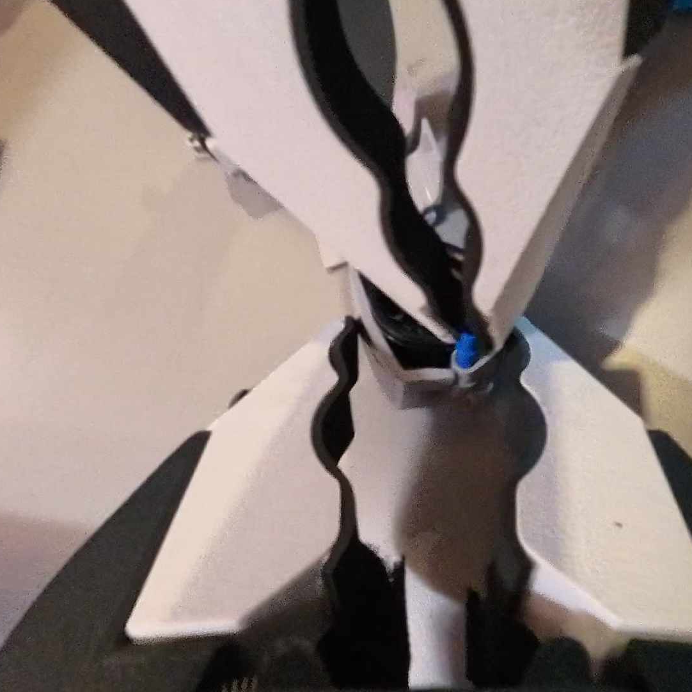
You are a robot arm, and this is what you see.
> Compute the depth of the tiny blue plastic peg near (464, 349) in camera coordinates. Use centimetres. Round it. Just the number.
12
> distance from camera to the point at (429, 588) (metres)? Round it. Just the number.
0.14
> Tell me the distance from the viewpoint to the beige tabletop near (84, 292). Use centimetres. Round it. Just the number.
24
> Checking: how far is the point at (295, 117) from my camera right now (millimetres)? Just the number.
76
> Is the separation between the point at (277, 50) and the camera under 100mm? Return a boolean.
true
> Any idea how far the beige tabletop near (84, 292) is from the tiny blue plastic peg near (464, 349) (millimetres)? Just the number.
178
